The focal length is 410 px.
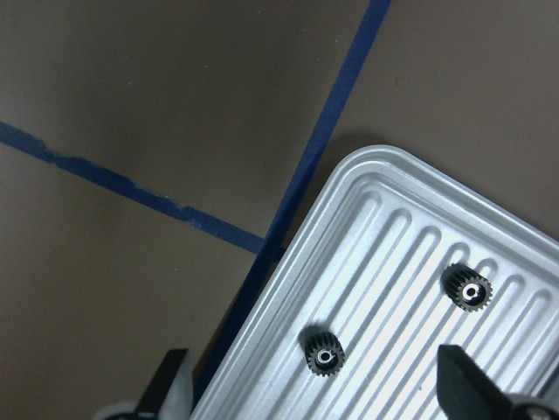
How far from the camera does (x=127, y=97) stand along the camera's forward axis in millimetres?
209

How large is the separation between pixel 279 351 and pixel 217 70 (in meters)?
0.16

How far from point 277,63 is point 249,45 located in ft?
0.06

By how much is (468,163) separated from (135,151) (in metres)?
0.18

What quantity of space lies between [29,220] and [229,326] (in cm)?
12.3

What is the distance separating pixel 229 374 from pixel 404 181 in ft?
0.48

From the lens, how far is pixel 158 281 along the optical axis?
226mm

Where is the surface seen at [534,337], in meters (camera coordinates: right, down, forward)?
(0.151, 0.076, 0.241)

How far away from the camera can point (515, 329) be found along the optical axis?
239mm

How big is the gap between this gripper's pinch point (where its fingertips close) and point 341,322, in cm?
7.7

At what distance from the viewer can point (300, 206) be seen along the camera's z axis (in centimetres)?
22.3

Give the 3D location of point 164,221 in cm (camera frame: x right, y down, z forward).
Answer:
(-6.3, 0.6, 22.1)

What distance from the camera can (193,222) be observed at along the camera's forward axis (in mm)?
222

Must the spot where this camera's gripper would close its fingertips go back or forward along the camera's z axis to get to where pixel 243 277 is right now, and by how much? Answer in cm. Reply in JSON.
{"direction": "forward", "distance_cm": 6.8}

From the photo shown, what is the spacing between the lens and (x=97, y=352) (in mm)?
232

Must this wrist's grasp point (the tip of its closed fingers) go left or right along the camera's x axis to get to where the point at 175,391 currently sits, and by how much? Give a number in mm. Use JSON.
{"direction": "left", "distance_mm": 42}

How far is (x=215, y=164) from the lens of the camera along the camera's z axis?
21.7 centimetres

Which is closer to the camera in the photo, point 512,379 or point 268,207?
point 268,207

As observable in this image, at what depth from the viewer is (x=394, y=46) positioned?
0.693 ft

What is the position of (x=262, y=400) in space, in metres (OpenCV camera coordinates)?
(-0.011, 0.112, 0.239)

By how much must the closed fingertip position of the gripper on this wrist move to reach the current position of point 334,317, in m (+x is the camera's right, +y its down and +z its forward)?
(0.019, 0.004, 0.073)

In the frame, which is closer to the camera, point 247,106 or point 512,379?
point 247,106

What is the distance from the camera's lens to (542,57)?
21.5 cm

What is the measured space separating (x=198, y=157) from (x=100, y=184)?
2.12 inches

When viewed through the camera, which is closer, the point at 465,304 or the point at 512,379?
the point at 465,304
